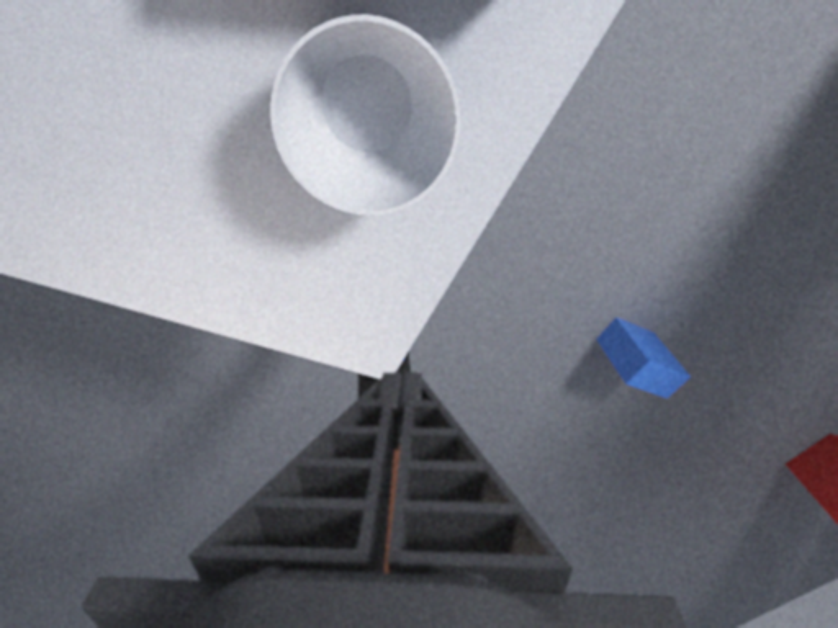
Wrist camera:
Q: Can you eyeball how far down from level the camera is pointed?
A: 53 degrees
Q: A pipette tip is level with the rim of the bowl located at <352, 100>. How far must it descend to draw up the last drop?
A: 0.07 m
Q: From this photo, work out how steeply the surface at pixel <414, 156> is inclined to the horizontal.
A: 61 degrees
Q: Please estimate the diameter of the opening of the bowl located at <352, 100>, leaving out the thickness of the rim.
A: 0.12 m
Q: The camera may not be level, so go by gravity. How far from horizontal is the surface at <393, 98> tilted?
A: 0 degrees
